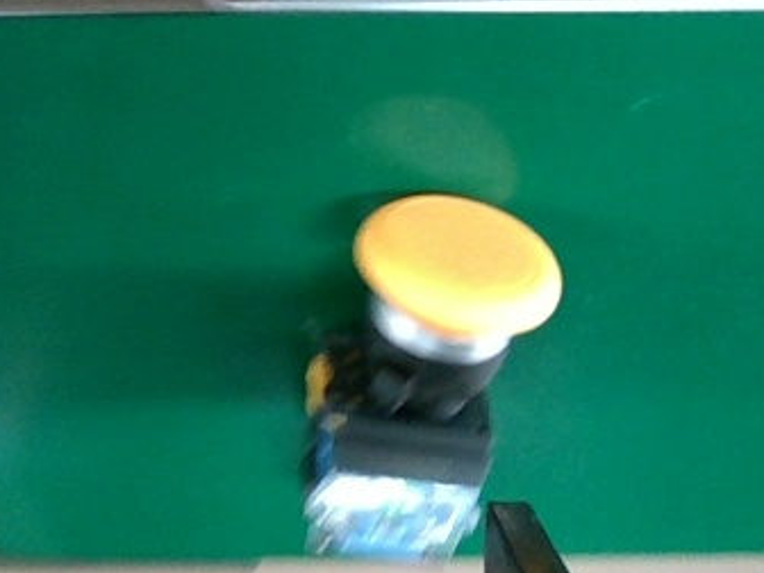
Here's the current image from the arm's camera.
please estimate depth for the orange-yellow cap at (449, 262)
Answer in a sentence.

The z-distance from the camera to the orange-yellow cap at (449, 262) is 6.9 inches.

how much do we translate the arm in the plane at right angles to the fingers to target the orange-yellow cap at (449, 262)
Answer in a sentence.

You point straight at the orange-yellow cap at (449, 262) after moving 1.7 inches to the right and 1.9 inches up.

